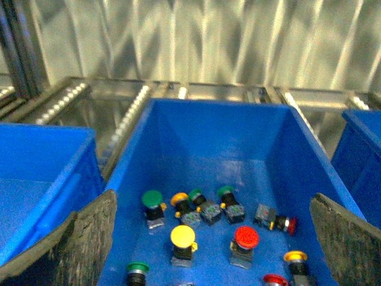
Of the orange-yellow capped button near <179, 198> and the yellow mushroom-capped button near <182, 236>, the one the claw is nearest to is the yellow mushroom-capped button.
The fingertips would come level with the deep bright-blue plastic bin near <140, 149> after a forward move of 322 millimeters.
You point straight at the red mushroom-capped button near <245, 238> after moving 85 millimeters to the right and 267 millimeters down.
Along the tool axis, the red mushroom-capped button near <245, 238> sits beyond the tool tip by 194 millimeters.
Laterally, the deep bright-blue plastic bin near <140, 149> lies away from the gripper tips by 107 millimeters to the left.
